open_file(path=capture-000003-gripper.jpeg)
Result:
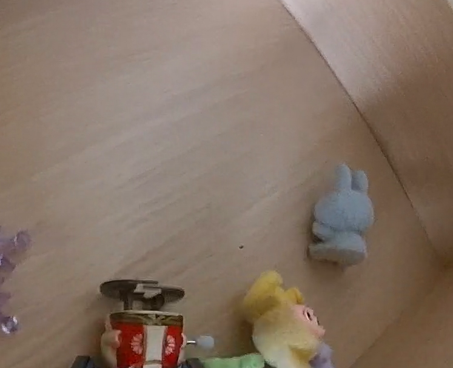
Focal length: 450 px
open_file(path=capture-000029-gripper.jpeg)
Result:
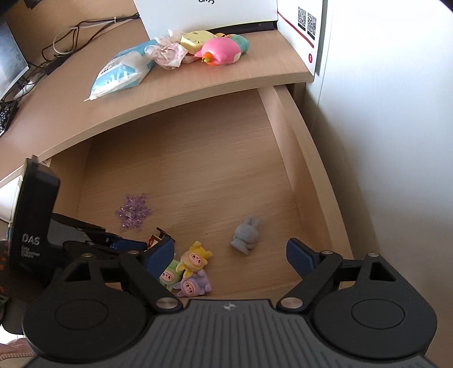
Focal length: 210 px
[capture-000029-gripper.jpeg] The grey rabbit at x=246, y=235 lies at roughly 26 centimetres from the camera.
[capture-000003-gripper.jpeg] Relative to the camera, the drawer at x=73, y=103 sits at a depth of 18 centimetres.
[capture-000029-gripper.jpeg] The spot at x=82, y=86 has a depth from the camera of 30 centimetres.
